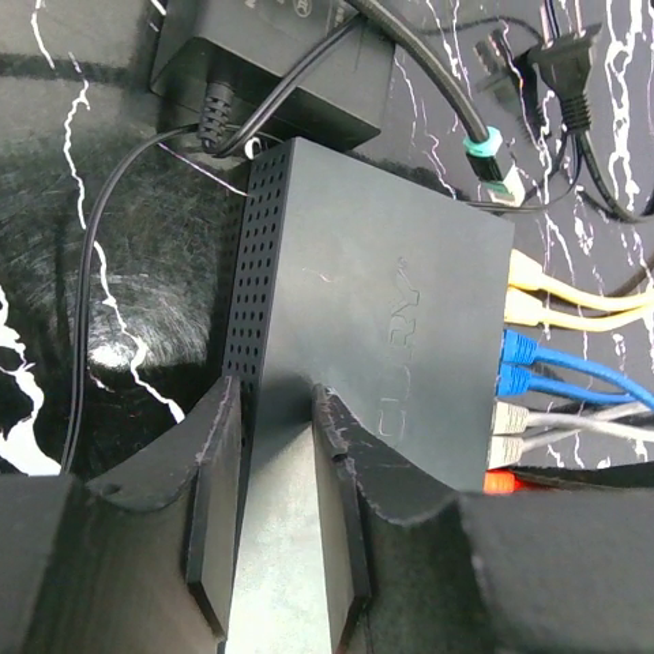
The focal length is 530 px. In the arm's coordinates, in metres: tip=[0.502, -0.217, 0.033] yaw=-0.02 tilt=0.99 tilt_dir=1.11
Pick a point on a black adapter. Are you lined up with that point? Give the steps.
Black adapter: pixel (241, 44)
Going straight down, the gripper lands at: (281, 400)
Offset right in the image ≈ -0.023 m
Offset up in the image ≈ 0.087 m
Image right, in the arm's axes = (cos(yaw), sin(yaw)) = (cos(-0.02), sin(-0.02)) = (1.000, -0.020)
Image up, in the arm's axes = (-sin(yaw), cos(yaw)) = (0.020, 1.000)
Move = offset right · image right + offset up · image up = -0.023 · (1.000, -0.020) + 0.087 · (0.020, 1.000) = (-0.021, 0.087) m
Goal = tip + move = (0.502, -0.217) + (-0.021, 0.087) = (0.481, -0.130) m
Distance to move = √((-0.021)² + 0.087²) = 0.089 m
Lined up (within 0.02 m)? 0.089 ≥ 0.02, so no
